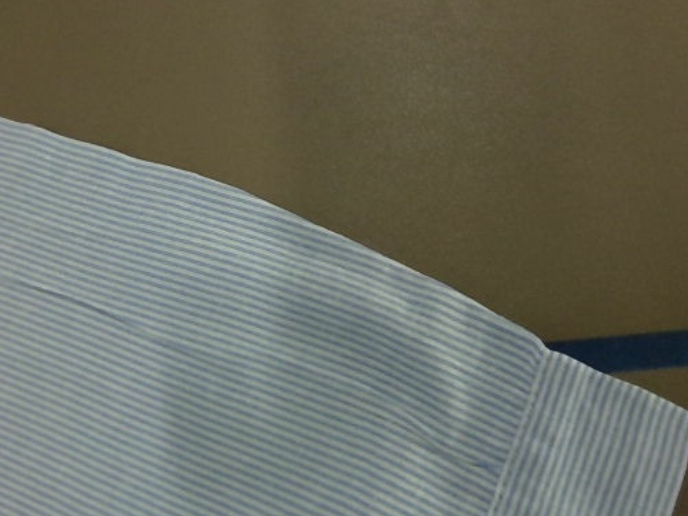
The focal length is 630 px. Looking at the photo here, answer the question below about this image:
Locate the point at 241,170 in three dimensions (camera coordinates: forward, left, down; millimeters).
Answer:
(205, 33, -28)

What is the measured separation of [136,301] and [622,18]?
0.577ft

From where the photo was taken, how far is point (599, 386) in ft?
0.566

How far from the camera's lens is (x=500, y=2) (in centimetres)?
20.5

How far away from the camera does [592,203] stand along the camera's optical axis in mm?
185

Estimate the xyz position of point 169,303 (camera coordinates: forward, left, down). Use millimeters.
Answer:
(198, 54, 14)

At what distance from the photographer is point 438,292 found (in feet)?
0.606

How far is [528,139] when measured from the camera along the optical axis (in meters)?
0.193

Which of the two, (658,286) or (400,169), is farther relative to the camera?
(400,169)

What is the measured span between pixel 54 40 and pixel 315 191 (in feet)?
0.370

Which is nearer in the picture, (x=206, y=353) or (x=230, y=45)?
(x=206, y=353)

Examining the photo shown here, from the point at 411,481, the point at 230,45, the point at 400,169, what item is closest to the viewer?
the point at 411,481

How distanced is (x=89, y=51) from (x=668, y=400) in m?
0.216

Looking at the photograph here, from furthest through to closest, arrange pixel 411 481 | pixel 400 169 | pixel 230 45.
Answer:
1. pixel 230 45
2. pixel 400 169
3. pixel 411 481

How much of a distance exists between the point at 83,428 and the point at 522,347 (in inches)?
5.22

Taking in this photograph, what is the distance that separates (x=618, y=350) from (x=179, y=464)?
129mm

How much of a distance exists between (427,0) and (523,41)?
0.035 meters

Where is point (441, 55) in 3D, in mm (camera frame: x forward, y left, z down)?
(204, -31, -65)

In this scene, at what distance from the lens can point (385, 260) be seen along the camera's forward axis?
0.626 ft

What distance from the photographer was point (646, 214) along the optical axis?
0.182 m

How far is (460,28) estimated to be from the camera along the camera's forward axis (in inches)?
8.07

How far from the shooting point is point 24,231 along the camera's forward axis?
0.698 feet

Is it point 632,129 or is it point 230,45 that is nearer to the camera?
point 632,129
